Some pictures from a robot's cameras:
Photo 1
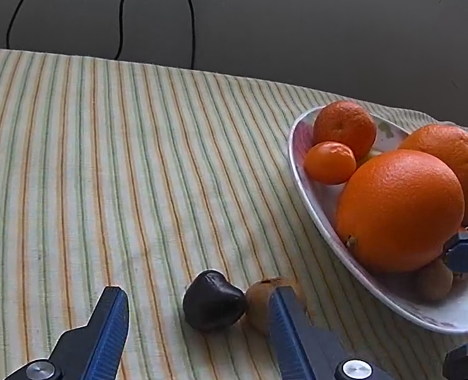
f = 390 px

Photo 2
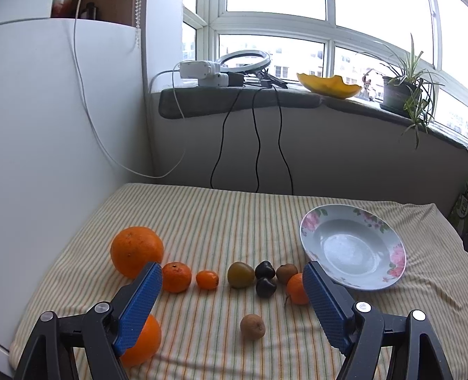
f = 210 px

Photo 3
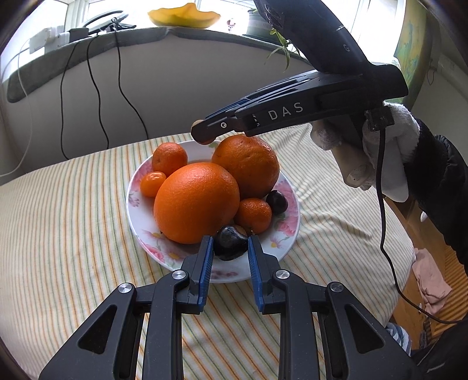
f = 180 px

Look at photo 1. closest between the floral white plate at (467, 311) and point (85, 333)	point (85, 333)
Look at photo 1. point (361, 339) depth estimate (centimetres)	18.4
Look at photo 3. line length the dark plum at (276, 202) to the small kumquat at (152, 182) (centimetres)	12.5
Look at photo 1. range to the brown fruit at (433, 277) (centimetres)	19.5
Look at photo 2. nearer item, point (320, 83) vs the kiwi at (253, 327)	kiwi at (253, 327)
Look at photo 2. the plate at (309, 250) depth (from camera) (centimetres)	26.2
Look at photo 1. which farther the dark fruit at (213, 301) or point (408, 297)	point (408, 297)
